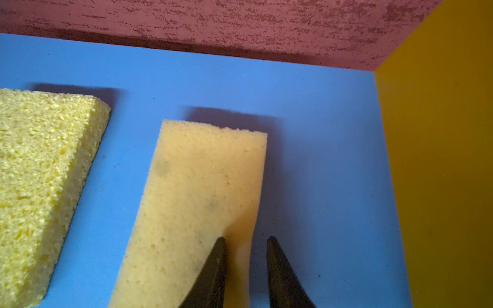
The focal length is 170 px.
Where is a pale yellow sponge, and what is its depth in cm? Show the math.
Position in the image: (201, 198)
Edges: (138, 213), (254, 226)
Apparent size = sqrt((254 - 138)^2 + (226 - 213)^2) = 117 px
True size: about 6.2 cm
Distance from the camera = focal length * true size / apparent size = 170 * 6.2 / 117 = 9.0 cm
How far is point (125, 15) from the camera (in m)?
0.269
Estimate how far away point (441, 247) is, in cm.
9.3
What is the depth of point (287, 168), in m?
0.127
